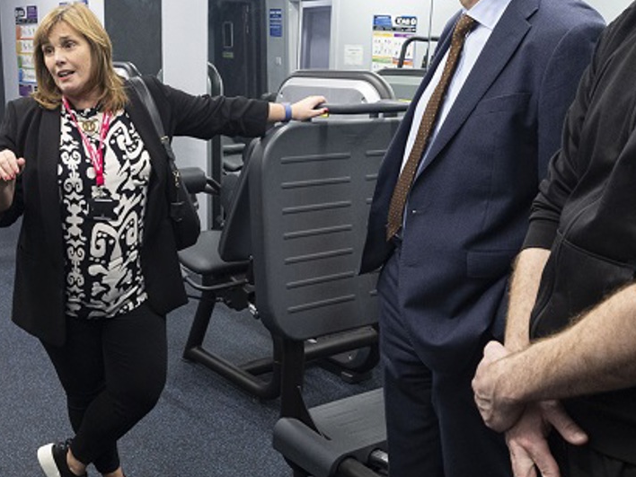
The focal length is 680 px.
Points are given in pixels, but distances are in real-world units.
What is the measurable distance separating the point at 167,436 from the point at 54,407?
545 millimetres

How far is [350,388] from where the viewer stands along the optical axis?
121 inches

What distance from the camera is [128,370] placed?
1886 mm

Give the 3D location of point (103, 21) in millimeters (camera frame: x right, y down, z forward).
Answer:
(-1746, -1766, 5293)

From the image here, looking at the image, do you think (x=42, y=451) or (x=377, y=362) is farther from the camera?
(x=377, y=362)

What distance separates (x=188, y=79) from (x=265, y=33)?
901 millimetres

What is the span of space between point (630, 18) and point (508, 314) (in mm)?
488

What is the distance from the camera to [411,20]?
3.21 m

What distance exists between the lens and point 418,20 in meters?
3.18

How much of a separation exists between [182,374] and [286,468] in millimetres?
839

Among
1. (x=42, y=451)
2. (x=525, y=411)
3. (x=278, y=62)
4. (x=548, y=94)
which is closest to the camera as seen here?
(x=525, y=411)

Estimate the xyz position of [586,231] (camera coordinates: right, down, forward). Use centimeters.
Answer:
(33, -1, 90)

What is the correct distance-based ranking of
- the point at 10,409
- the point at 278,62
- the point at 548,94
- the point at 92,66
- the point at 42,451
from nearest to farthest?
the point at 548,94
the point at 92,66
the point at 42,451
the point at 10,409
the point at 278,62

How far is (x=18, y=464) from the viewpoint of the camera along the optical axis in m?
2.42

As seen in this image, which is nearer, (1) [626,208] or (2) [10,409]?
(1) [626,208]

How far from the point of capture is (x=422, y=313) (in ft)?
4.81

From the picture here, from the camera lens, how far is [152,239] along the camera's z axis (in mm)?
1886

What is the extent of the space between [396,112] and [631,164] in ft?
4.55

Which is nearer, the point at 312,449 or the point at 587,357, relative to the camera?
the point at 587,357

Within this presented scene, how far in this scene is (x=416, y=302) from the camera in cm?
147

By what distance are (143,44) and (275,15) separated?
5.23 ft

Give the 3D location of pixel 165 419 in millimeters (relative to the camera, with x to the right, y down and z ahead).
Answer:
(-613, 714, 2753)

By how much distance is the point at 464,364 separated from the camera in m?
1.43
